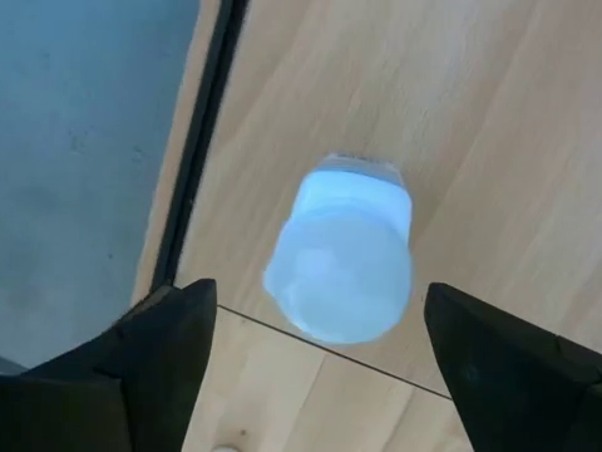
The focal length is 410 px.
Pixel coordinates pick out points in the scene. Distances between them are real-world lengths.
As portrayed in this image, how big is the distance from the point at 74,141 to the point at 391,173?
1.283m

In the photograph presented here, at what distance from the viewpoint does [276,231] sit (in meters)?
0.198

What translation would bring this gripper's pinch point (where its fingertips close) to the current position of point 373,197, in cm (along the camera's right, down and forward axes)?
(1.7, -2.9, 2.0)

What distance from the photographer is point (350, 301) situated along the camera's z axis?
0.380 feet

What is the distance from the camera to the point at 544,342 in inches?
2.78

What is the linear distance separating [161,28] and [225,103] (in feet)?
3.438

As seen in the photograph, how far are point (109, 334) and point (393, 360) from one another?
168 millimetres

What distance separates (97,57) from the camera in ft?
3.674

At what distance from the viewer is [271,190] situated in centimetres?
19.3

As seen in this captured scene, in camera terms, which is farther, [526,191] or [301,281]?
[526,191]

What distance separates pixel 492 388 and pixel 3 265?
5.610 ft

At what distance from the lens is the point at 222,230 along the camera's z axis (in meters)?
0.203

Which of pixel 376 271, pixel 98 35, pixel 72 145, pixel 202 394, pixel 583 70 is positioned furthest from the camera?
pixel 72 145

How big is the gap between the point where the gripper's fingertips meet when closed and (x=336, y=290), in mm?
8

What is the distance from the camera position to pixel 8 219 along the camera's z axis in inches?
52.37

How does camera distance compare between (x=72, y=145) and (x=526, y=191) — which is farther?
(x=72, y=145)

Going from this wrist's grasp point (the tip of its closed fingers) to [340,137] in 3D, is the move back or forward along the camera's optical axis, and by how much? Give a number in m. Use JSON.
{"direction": "forward", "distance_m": 0.073}

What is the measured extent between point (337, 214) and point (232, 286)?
11.4cm

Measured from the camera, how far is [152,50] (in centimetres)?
108.2

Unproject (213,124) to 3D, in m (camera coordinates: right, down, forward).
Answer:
(-0.041, -0.048, 0.191)

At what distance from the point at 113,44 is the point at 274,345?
1129 mm

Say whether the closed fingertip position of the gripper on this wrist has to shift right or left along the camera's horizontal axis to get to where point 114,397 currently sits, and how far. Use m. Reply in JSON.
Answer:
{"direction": "left", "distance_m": 0.031}

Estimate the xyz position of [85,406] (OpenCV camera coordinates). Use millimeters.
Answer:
(-26, 22, 48)

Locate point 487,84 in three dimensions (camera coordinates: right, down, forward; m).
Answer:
(0.076, -0.058, 0.168)

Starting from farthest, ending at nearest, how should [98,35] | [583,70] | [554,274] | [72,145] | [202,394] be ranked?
[72,145] > [98,35] > [202,394] > [554,274] > [583,70]

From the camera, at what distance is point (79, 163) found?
1220 mm

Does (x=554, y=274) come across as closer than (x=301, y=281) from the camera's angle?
No
